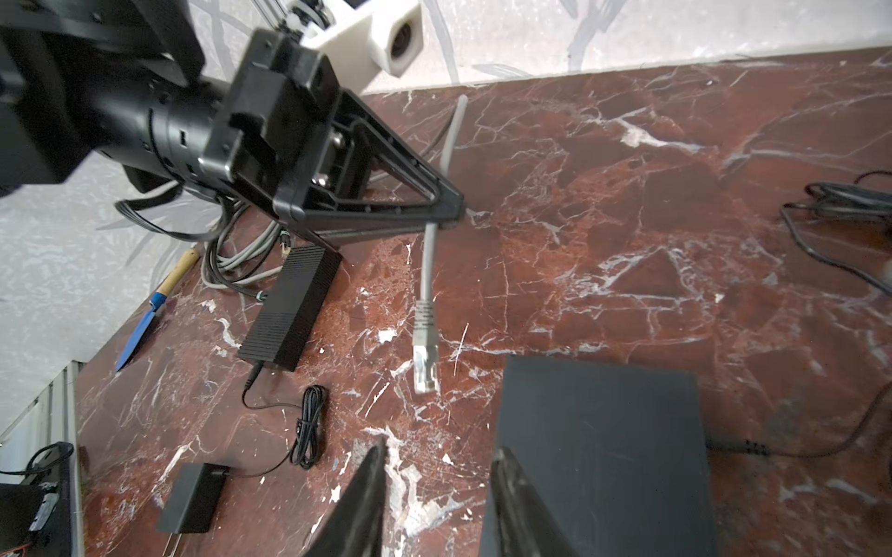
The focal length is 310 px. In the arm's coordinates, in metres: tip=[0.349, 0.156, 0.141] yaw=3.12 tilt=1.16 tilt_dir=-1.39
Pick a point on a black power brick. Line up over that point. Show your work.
Black power brick: at (277, 337)
Going straight down, the gripper lands at: (522, 498)
Gap right in the picture ≈ -0.224 m
Gap up in the picture ≈ 0.138 m
Picture right, in the arm's axes = (cos(yaw), sin(yaw)) = (cos(3.12), sin(3.12)) = (-1.000, 0.022)
Picture up, in the arm's axes = (-sin(yaw), cos(yaw)) = (-0.022, -1.000)
Move = gap right × picture right + gap up × picture up = -0.224 × (-1.000, 0.022) + 0.138 × (-0.022, -1.000) = (0.221, -0.143) m
New position = tip + move = (0.349, 0.156) + (0.221, -0.143) = (0.570, 0.013) m
Length of the move = √(0.221² + (-0.143)²) = 0.263 m
Already lined up (within 0.02 m)? 0.263 ≥ 0.02, so no
